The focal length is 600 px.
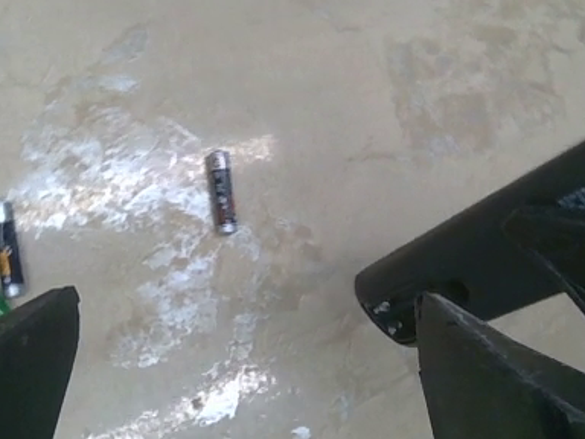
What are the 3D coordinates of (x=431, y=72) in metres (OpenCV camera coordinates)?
(0.089, -0.094, 0.379)

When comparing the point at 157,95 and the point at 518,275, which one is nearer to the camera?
the point at 518,275

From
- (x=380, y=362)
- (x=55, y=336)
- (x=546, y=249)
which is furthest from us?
(x=380, y=362)

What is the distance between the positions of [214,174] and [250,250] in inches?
1.75

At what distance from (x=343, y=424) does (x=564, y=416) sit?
26.3cm

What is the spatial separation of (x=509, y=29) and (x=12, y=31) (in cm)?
31.8

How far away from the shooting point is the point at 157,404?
0.937 ft

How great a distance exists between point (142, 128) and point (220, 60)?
0.193 feet

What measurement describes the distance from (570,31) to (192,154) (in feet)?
1.007

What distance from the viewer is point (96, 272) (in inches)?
11.08

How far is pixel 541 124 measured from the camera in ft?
1.356

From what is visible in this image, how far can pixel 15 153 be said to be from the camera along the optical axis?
273mm

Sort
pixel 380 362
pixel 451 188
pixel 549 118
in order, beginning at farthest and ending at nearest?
pixel 549 118
pixel 451 188
pixel 380 362

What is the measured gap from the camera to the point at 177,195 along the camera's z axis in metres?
0.302

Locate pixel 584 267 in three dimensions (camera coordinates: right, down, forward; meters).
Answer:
(0.099, 0.016, 0.203)

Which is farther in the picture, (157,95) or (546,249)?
(157,95)

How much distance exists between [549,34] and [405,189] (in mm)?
178

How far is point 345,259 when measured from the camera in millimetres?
337

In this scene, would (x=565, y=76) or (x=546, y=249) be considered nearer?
(x=546, y=249)

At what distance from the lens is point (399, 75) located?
1.208 feet

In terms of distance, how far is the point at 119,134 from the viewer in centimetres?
29.3

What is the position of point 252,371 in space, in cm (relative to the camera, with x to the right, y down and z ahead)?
(-2.1, 7.8, 30.7)

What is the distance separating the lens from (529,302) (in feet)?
0.779
